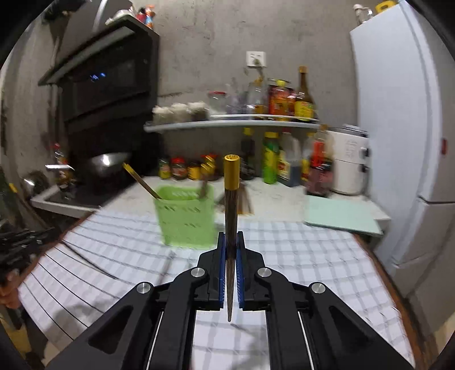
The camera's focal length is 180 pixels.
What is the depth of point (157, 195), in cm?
36.9
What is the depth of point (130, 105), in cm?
74.8
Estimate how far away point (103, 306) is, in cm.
21.7
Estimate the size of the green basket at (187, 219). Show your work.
Actual size ≈ 14.5 cm
Edge pixels: (184, 187), (185, 246)
Size in the image = √((185 − 184)² + (246 − 187)²) = 59 px
